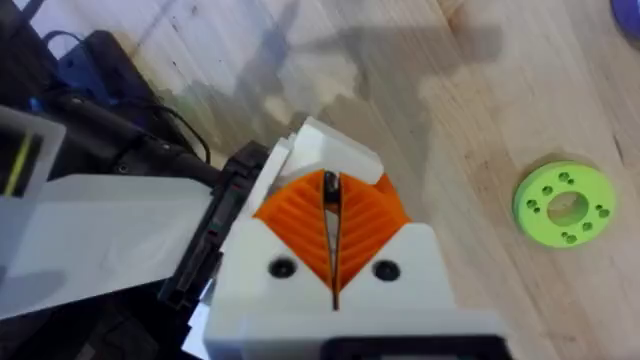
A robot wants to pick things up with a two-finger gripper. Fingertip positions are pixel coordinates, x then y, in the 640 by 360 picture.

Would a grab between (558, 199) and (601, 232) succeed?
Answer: Yes

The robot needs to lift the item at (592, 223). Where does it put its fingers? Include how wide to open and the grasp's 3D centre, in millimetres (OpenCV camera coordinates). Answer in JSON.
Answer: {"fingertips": [[518, 237], [557, 201]], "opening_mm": 53, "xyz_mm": [222, 47, 381]}

